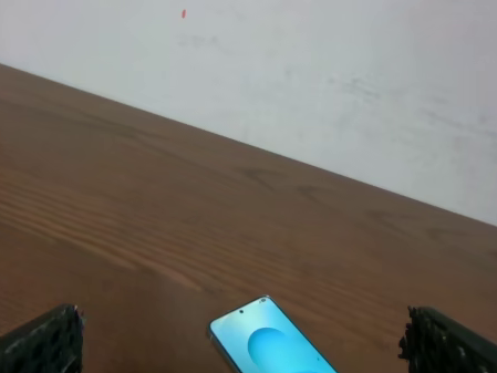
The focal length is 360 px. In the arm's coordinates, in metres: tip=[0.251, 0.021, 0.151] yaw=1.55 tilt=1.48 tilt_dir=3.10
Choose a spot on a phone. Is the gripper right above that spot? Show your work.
Phone: at (281, 356)
Going straight down, the gripper lands: below the picture
Error right in the picture ≈ 0.076 m
Error up in the picture ≈ 0.109 m
Picture right, in the arm's axes = (cos(yaw), sin(yaw)) = (cos(1.55), sin(1.55)) = (0.021, 1.000)
Picture up, in the arm's axes = (-sin(yaw), cos(yaw)) = (-1.000, 0.021)
Move = error right * picture right + error up * picture up = 0.076 * (0.021, 1.000) + 0.109 * (-1.000, 0.021) = (-0.107, 0.078) m
Target = tip + move = (0.251, 0.021) + (-0.107, 0.078) = (0.144, 0.099) m
Distance to move = sqrt((-0.107)^2 + 0.078^2) = 0.132 m
Lined up (within 0.02 m)? 0.132 >= 0.02, so no
